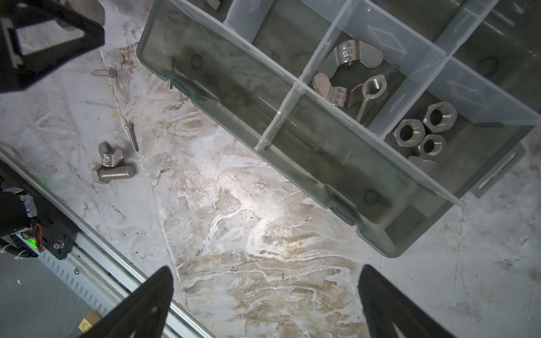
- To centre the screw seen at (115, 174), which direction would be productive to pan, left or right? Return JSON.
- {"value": "left"}
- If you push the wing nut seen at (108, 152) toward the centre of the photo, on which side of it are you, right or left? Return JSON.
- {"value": "left"}
